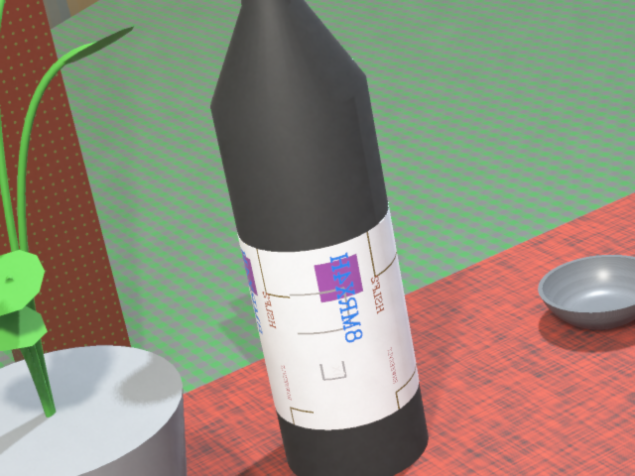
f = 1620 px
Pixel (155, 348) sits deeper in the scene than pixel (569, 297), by 70 inches.
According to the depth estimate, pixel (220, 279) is 122 inches from the camera.
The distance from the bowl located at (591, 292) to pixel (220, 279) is 80 inches.
